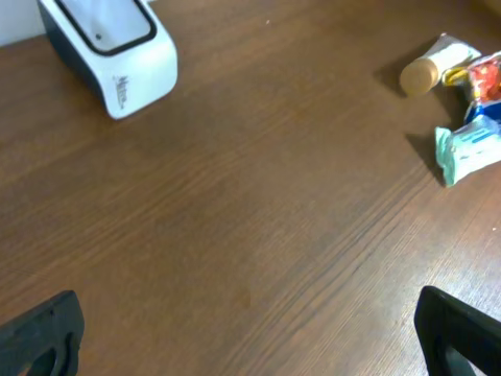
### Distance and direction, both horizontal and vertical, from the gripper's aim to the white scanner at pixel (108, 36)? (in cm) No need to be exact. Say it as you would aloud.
left by thirteen centimetres, up by six centimetres

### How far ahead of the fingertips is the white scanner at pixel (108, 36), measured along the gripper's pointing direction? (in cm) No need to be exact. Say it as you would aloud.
twenty-seven centimetres

